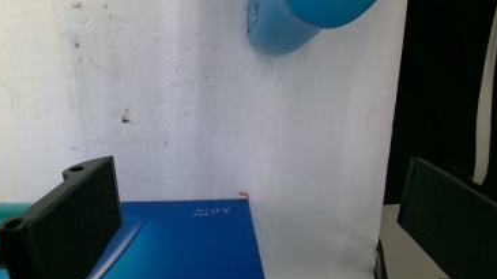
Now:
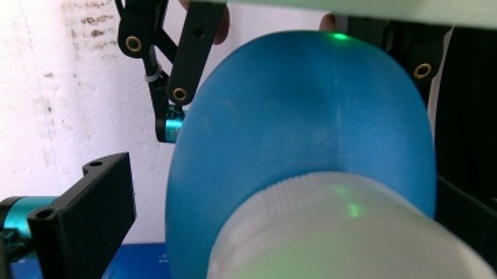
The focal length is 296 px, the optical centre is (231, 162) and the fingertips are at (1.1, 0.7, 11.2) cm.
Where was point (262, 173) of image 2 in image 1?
out of view
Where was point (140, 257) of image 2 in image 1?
[171, 212]
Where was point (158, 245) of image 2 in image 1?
[190, 202]
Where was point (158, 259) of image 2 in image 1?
[192, 213]
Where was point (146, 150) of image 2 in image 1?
[180, 93]
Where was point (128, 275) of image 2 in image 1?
[160, 227]
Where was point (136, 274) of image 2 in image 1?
[169, 226]
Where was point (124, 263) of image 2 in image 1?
[153, 217]
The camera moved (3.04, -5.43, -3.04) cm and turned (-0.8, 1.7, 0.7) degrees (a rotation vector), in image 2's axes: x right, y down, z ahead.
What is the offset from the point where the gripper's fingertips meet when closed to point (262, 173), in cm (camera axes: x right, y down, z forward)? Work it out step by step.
Match in image 1: out of view, so can't triangulate
Depth by eye ≈ 6.5 cm
Right of the camera = (x - centre x) · depth / focal length = (262 - 231) · 6.5 / 296 = 0.7 cm
Down from the camera = (y - centre y) · depth / focal length = (173 - 162) · 6.5 / 296 = 0.2 cm
From the fingertips = (right, down, depth) - fingertips = (0.7, 0.2, 6.5) - (1.1, 0.7, 11.2) = (-0.4, -0.5, -4.7) cm
Would closing now pinch that exact spot? no
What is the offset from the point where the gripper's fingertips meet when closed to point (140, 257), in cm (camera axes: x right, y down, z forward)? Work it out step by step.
Match in image 1: (171, 212)
Lens distortion: small
With the camera's turn undone = (171, 212) rotated by (0.8, -1.7, -0.7) degrees = (163, 209)
Disparity in y = 209 - 257 = -48 px
Pixels from centre = 209 - 162 = 47 px
Depth = (focal length · move down - pixels from centre · move ahead) / disparity = (296 · (-5.43) - 47 · (-3.04)) / (-48) = (-1607.28 - (-142.88)) / (-48) = -1464.4 / (-48) = 30.5 cm
Right of the camera ≈ -9.4 cm
Down from the camera ≈ 10.0 cm
From the fingertips = (right, down, depth) - fingertips = (-9.4, 10.0, 30.5) - (1.1, 0.7, 11.2) = (-10.5, 9.3, 19.3) cm
Would closing now pinch that exact spot? no
